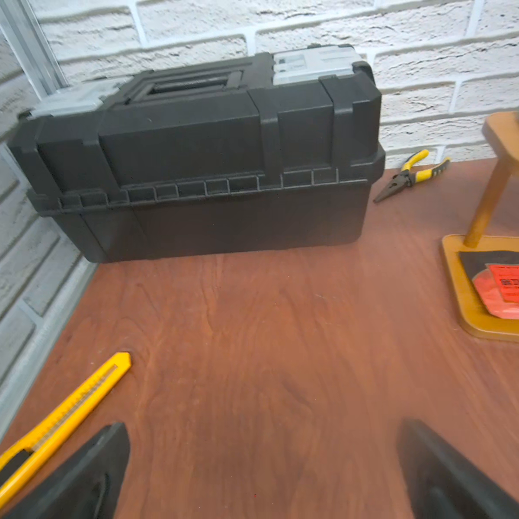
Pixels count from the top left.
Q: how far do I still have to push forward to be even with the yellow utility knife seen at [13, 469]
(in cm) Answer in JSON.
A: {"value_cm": 9.3}
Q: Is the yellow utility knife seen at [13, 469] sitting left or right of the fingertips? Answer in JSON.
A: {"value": "left"}
